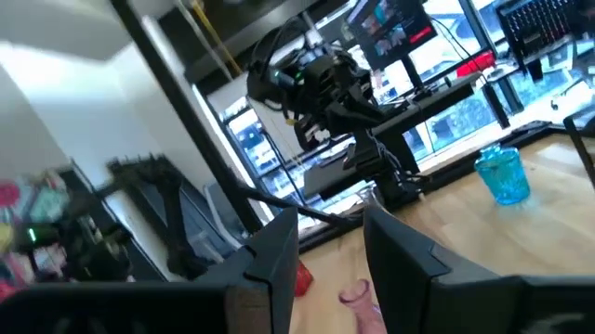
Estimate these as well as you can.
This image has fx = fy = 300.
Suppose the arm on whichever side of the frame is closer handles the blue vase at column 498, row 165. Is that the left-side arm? no
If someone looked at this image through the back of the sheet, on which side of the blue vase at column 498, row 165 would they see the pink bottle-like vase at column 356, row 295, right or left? right
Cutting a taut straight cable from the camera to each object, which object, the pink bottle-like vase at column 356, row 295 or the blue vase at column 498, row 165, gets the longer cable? the blue vase
